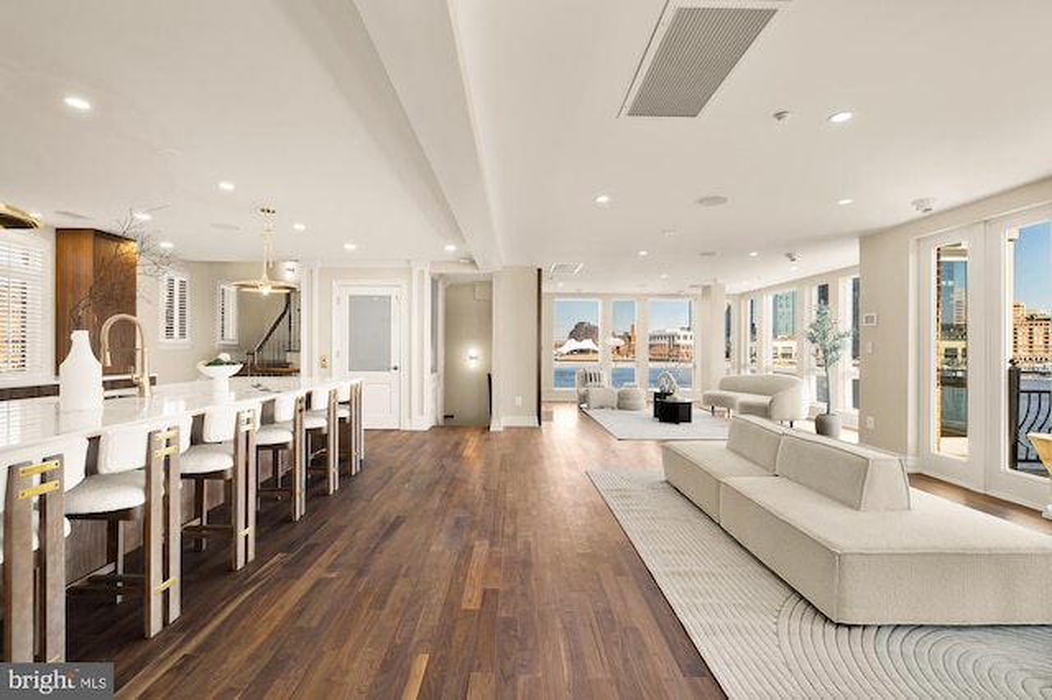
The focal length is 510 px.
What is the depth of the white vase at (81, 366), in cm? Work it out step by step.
Edge pixels: (79, 330), (82, 412)
Real size ≈ 40.2 cm
Size in the image = sqrt((82 - 79)^2 + (412 - 330)^2) = 82 px
Depth = focal length * real size / size in the image = 510 * 40.2 / 82 = 250.0 cm
